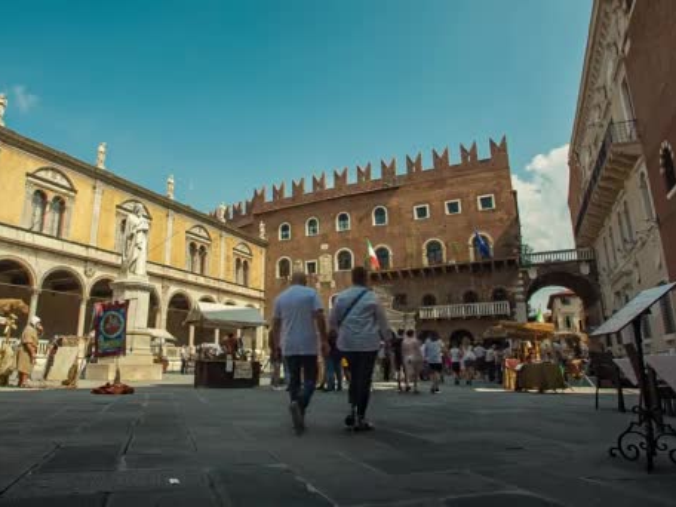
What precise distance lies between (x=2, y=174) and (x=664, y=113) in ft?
74.2

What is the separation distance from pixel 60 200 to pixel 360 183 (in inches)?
746

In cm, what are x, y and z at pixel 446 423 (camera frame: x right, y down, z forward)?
(101, 159, 442)

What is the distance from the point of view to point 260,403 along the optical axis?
619cm

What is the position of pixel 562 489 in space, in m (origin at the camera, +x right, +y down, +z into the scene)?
(0.97, 1.03, 2.10)

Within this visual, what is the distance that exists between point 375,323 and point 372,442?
1152 mm

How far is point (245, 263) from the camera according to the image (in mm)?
32900

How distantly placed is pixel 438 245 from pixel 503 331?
13495 millimetres

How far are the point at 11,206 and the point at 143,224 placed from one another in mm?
11078

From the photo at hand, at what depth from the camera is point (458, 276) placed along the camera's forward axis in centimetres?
2832

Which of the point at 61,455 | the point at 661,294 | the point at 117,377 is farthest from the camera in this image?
the point at 117,377

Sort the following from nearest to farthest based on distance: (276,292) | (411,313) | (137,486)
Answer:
(137,486) < (411,313) < (276,292)

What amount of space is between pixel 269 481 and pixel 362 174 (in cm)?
3140

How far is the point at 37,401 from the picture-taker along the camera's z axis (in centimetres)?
589

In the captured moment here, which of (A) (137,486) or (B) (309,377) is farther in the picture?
(B) (309,377)

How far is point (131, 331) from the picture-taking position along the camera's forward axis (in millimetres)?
11287

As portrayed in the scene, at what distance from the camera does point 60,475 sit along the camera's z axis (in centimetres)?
204

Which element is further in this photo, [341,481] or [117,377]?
[117,377]

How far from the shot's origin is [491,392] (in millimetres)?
9900

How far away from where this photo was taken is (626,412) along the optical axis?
19.2ft

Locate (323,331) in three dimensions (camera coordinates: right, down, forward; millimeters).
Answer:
(-129, 675, 4009)

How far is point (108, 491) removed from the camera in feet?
5.94

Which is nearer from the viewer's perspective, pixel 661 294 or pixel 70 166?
pixel 661 294
